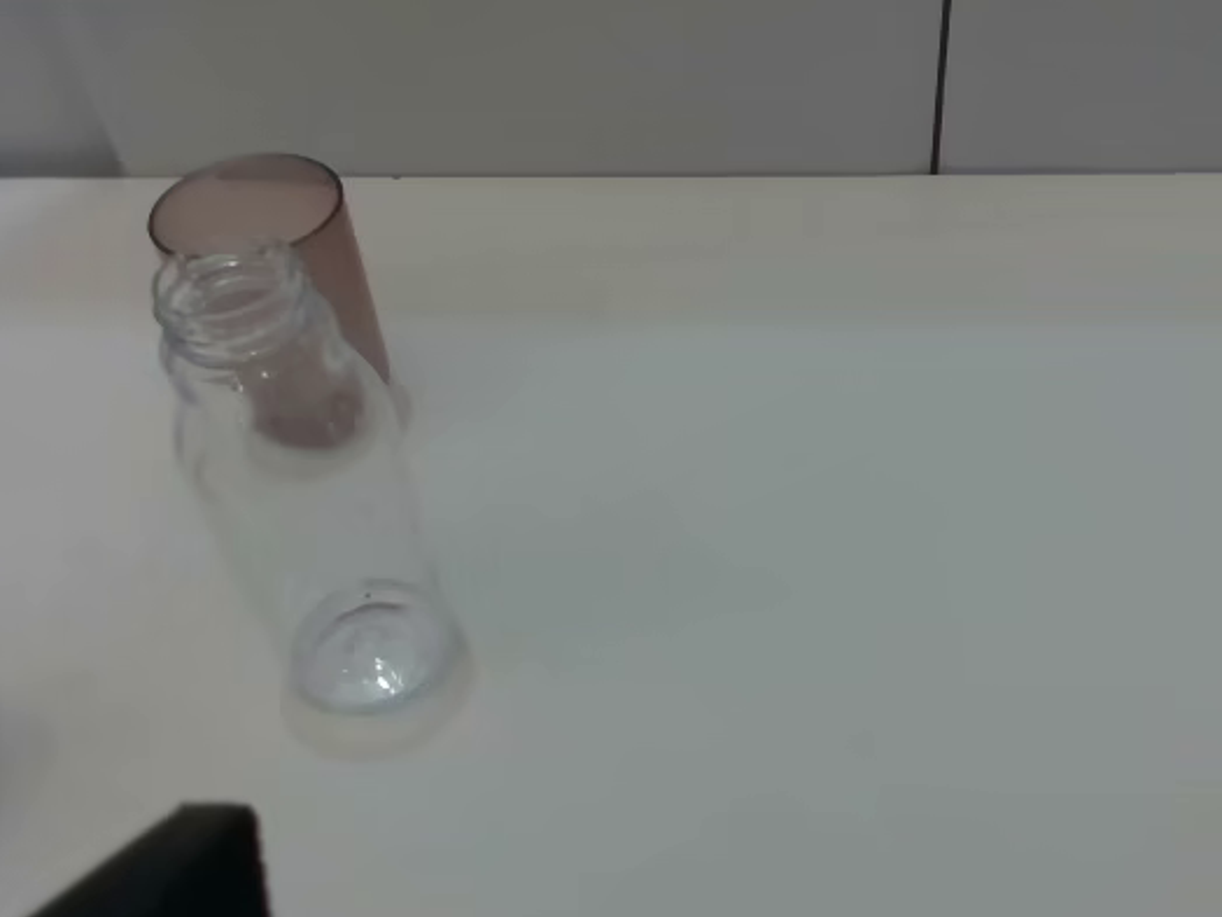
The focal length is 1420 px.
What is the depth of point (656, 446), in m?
0.543
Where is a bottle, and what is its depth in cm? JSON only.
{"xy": [285, 428], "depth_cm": 38.7}
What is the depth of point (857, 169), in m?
0.672
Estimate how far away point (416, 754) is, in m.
0.450
